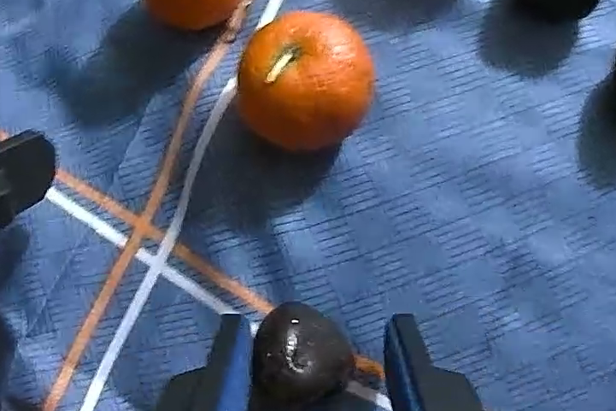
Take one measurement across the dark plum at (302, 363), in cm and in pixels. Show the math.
Actual size: about 2.5 cm
Edge pixels: (299, 406), (308, 305)
Size in the image = sqrt((308 - 299)^2 + (406 - 305)^2) = 101 px
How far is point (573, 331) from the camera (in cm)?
12.7
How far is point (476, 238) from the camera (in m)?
0.14
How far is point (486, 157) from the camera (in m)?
0.14
